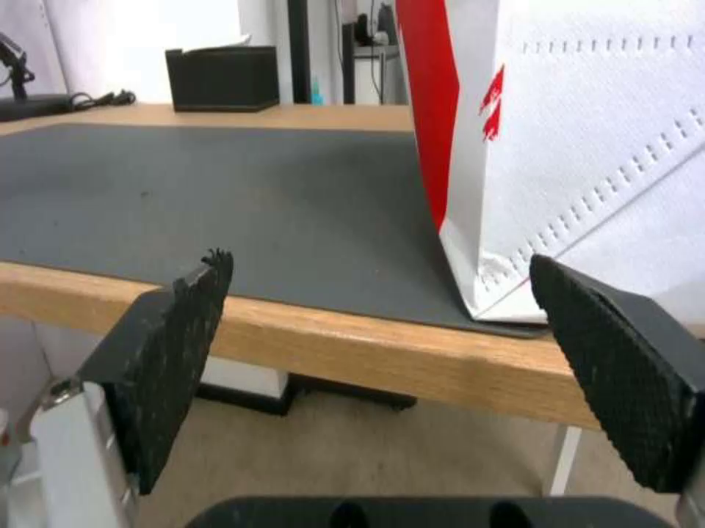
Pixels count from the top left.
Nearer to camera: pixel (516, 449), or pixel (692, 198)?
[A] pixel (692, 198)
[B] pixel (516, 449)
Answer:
[A]
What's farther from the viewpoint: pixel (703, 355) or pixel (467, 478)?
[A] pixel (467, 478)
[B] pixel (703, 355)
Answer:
[A]
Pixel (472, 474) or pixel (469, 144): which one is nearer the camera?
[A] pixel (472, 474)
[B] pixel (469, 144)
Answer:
[B]
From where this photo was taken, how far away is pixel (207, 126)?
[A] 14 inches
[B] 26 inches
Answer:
[B]
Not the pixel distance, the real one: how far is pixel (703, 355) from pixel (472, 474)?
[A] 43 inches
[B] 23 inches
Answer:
[A]
